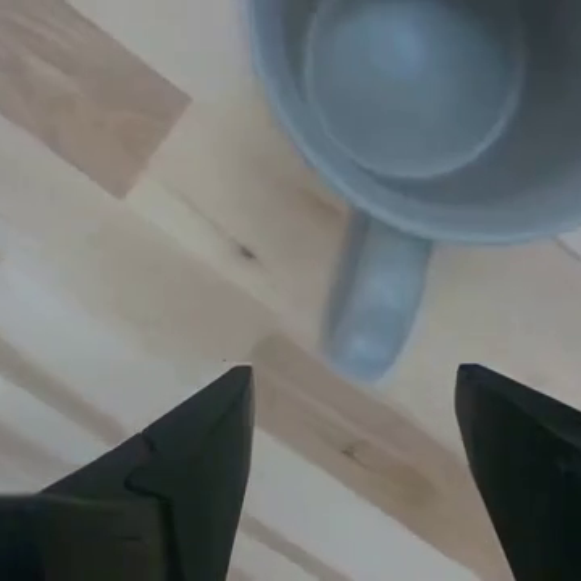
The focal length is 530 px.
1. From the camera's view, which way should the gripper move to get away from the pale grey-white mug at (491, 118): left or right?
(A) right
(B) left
(B) left
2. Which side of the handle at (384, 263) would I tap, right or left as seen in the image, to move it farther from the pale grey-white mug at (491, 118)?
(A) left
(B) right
(B) right
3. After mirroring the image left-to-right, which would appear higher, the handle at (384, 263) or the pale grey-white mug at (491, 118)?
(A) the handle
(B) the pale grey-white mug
(B) the pale grey-white mug
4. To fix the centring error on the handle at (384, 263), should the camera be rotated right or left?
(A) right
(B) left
(A) right
